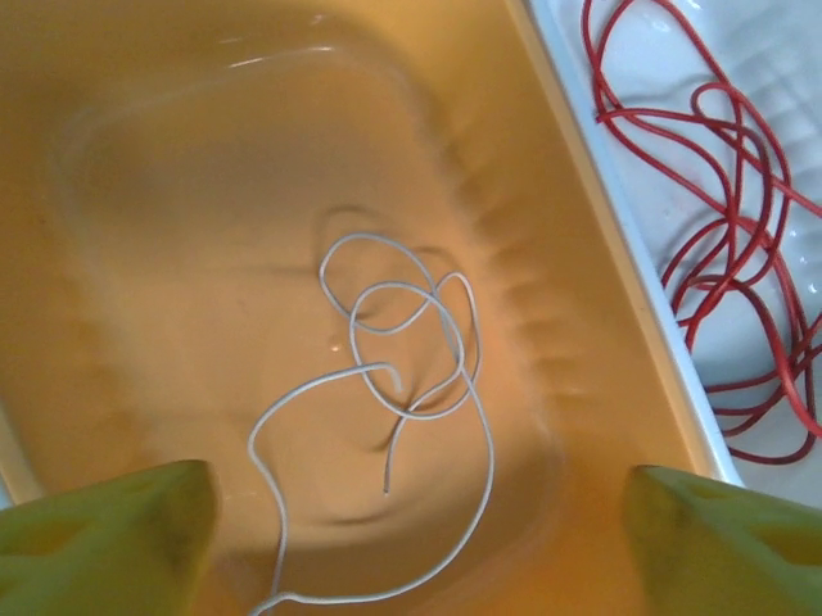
Suppose two grippers wait at opposite side edges of the image. Which one, right or left, has the longer reach to the orange tub at (x=193, y=194)?
(1) right
(2) left

1

Which direction of camera yaw, left or right, would take the orange tub at (x=193, y=194) farther from the middle of the image?
(1) left
(2) right

2

